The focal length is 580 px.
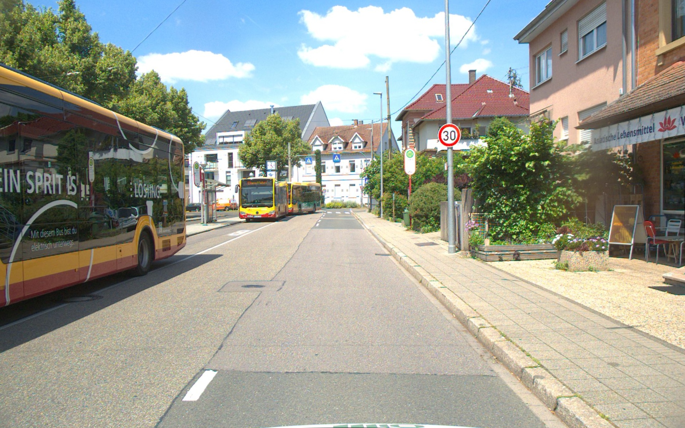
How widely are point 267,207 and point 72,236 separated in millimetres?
30803

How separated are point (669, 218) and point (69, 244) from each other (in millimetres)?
12402

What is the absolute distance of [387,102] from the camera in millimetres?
43534

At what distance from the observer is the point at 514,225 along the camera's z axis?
14.5 metres

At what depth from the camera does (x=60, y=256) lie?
8606 millimetres

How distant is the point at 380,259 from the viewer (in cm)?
1610

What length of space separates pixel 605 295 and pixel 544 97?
47.4 feet

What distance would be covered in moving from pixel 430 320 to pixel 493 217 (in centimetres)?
714

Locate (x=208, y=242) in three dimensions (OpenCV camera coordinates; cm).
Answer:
(-545, 119, 2256)

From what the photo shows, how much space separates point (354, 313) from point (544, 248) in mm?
6888

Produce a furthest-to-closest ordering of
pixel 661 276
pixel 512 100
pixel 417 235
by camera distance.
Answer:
pixel 512 100 > pixel 417 235 > pixel 661 276

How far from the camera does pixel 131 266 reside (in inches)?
451

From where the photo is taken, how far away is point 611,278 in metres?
10.2

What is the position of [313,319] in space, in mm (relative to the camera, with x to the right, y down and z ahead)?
(-470, 1416, 7824)

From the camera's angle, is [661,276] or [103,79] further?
[103,79]

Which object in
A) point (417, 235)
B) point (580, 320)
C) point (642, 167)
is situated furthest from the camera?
point (417, 235)

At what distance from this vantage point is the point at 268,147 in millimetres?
69846

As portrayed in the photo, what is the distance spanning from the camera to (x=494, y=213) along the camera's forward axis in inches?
570

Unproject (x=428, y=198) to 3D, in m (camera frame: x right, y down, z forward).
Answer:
(3.43, -0.48, 24.50)

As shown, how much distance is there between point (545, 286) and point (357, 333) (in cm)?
397

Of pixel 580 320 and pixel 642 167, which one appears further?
pixel 642 167

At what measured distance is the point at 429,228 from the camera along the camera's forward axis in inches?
948

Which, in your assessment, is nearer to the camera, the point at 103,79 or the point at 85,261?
the point at 85,261
